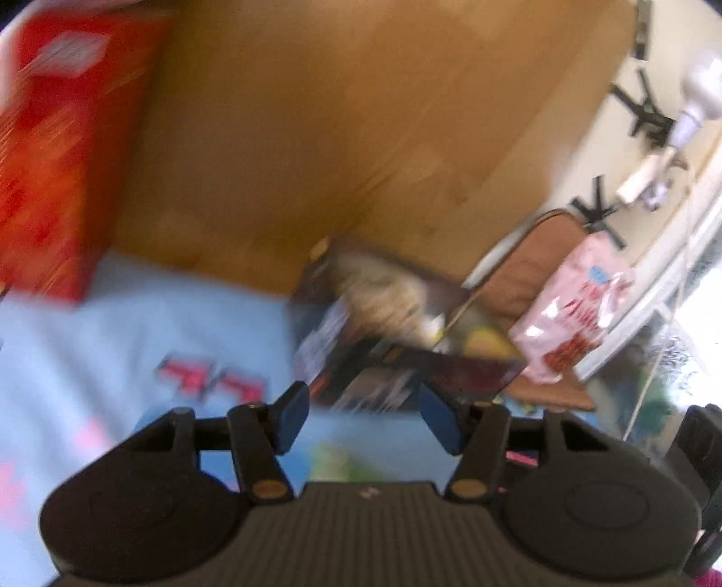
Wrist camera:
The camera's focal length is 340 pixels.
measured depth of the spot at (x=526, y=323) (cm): 43
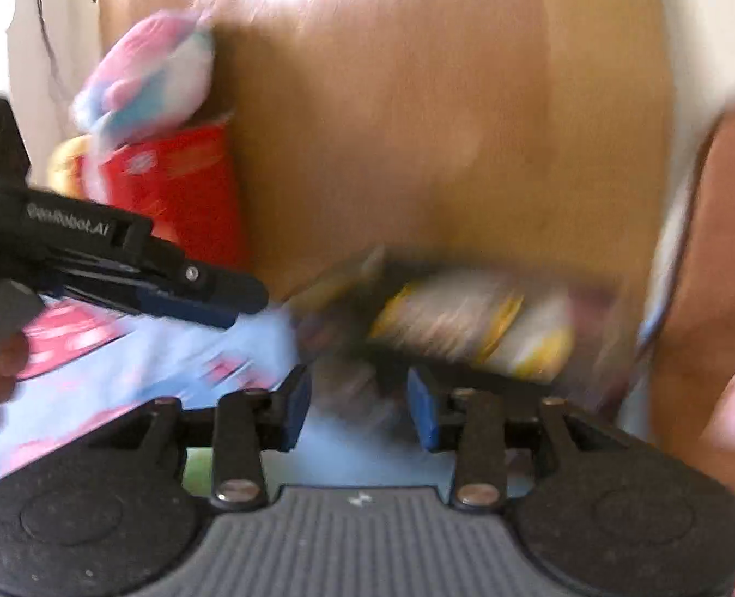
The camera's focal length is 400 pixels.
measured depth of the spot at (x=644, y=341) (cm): 29
